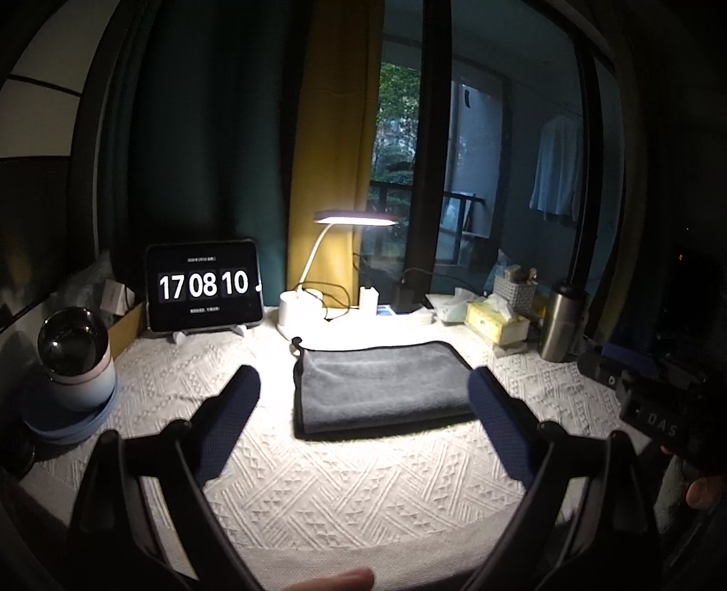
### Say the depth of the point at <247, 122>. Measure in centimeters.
About 45.1 cm.

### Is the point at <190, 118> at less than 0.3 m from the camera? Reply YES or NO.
NO.

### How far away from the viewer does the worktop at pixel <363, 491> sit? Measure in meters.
Estimated at 0.245 m.

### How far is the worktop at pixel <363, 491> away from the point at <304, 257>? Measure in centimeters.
About 47.0 cm apart.

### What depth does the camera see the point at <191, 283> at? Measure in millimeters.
490 mm.

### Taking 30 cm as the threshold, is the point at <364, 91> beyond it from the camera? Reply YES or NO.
YES.

